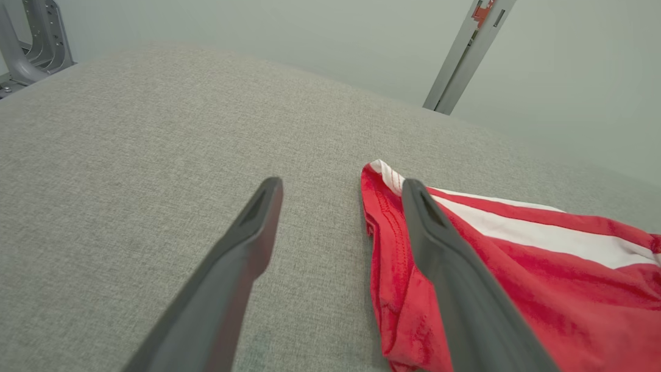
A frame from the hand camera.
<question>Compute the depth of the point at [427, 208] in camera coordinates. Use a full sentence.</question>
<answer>The camera's distance to the point at [427, 208] comes out to 91 mm.</answer>
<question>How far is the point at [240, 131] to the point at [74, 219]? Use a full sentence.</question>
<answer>In the real scene, the point at [240, 131] and the point at [74, 219] are separated by 139 mm, point to point.</answer>
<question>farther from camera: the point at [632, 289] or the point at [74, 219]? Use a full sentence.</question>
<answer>From the camera's viewpoint, the farther of the point at [632, 289] and the point at [74, 219] is the point at [632, 289].</answer>
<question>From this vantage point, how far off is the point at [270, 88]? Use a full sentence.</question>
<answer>From where the picture was taken, the point at [270, 88] is about 350 mm away.</answer>
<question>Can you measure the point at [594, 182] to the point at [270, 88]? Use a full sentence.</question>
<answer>The point at [270, 88] lies at a distance from the point at [594, 182] of about 442 mm.</answer>
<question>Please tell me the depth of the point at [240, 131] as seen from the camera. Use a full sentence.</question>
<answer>Along the camera's viewing axis, the point at [240, 131] is 273 mm out.</answer>
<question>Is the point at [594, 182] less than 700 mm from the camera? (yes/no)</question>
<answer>yes</answer>
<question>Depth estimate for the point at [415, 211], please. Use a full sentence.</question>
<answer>As far as I can tell, the point at [415, 211] is 91 mm from the camera.</answer>
